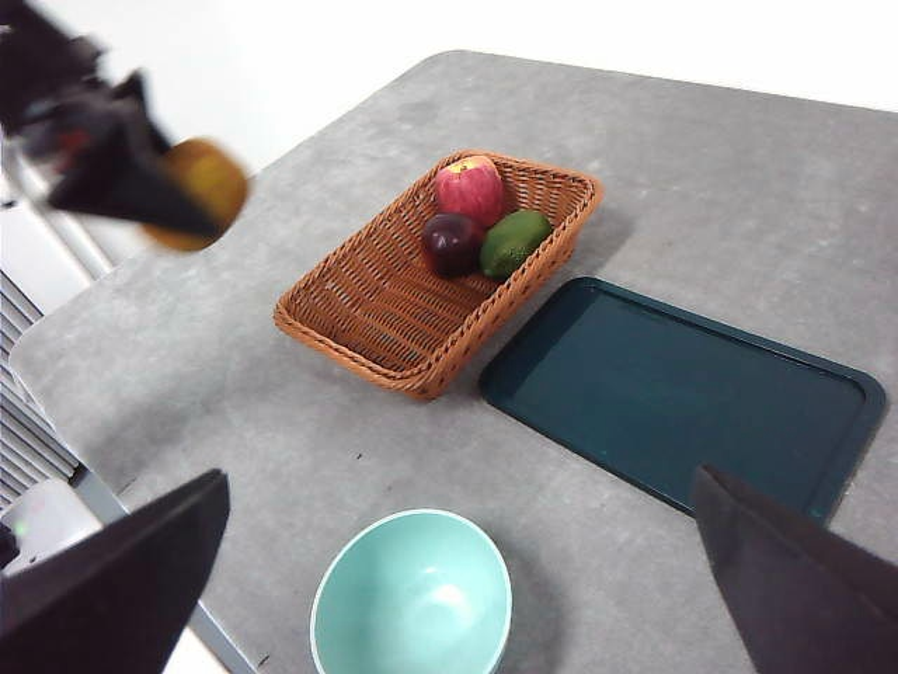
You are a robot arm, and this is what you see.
- length (the plate): 0.270 m.
- the dark purple fruit at 452,240 measured width: 0.053 m.
- further back: the plate or the green fruit at 514,240: The green fruit.
- the red fruit at 472,187 observed depth: 0.615 m.
- the dark purple fruit at 452,240 z distance from camera: 0.580 m.
